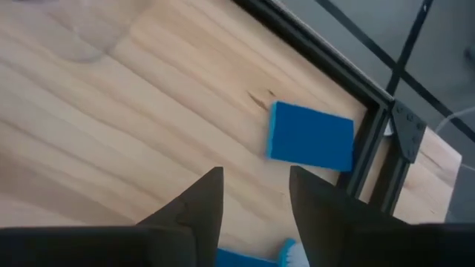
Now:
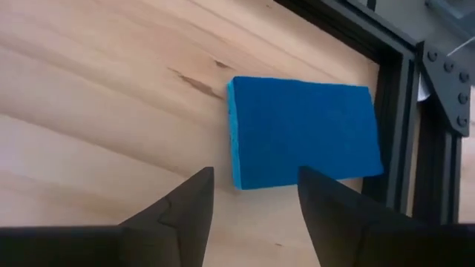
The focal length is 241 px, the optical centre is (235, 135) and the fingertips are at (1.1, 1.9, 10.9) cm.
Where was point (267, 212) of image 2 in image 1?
[281, 175]
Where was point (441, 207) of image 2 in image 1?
[384, 199]
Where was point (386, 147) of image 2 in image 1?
[356, 157]
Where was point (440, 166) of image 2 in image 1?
[390, 177]
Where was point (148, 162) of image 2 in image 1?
[225, 133]
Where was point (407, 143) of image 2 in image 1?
[369, 157]
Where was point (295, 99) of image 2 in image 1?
[308, 119]
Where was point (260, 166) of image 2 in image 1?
[282, 149]
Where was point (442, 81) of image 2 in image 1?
[403, 126]
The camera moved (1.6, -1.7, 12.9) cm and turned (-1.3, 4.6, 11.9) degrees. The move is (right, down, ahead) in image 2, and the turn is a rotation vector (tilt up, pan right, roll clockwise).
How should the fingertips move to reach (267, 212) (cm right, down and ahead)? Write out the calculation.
In image 1: (281, 175)
Lens distortion: small
Without the rotation = (281, 175) rotated by (1.3, -4.6, -11.9) degrees = (268, 161)
Disparity in y = 161 - 212 = -51 px
Pixels from centre = 161 - 135 = 26 px
Depth = (focal length * move down - pixels from centre * move ahead) / disparity = (241 * (-1.7) - 26 * 12.9) / (-51) = (-409.7 - 335.4) / (-51) = -745.1 / (-51) = 14.6 cm
Right of the camera = (x - centre x) * depth / focal length = (267 - 235) * 14.6 / 241 = 1.9 cm
Down from the camera = (y - centre y) * depth / focal length = (212 - 135) * 14.6 / 241 = 4.7 cm
Offset = (right, down, depth) - fingertips = (1.9, 4.7, 14.6) - (1.1, 1.9, 10.9) = (0.8, 2.8, 3.7) cm
Between the fingers? no
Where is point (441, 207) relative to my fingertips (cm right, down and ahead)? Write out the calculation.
In image 1: (384, 199)
Lens distortion: small
Without the rotation = (384, 199) rotated by (1.3, -4.6, -11.9) degrees = (367, 162)
Disparity in x = 367 - 441 = -74 px
Pixels from centre = 367 - 235 = 132 px
Depth = (focal length * move right - pixels from centre * move ahead) / disparity = (241 * 1.6 - 132 * 12.9) / (-74) = (385.6 - 1702.8) / (-74) = -1317.2 / (-74) = 17.8 cm
Right of the camera ~ 15.4 cm
Down from the camera ~ 5.3 cm
Offset = (right, down, depth) - fingertips = (15.4, 5.3, 17.8) - (1.1, 1.9, 10.9) = (14.3, 3.4, 6.9) cm
Between the fingers? no
